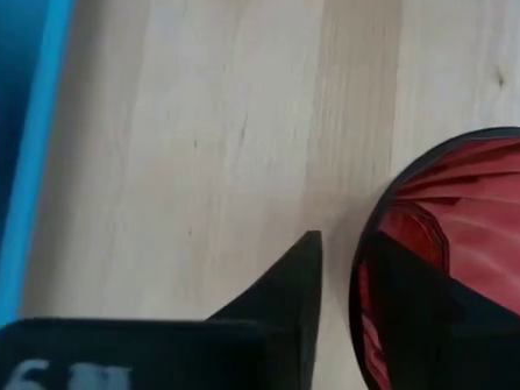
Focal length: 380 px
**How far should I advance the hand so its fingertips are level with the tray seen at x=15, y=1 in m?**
about 0.116 m

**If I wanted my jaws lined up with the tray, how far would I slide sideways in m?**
left 0.161 m

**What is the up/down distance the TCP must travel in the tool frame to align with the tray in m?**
up 0.078 m

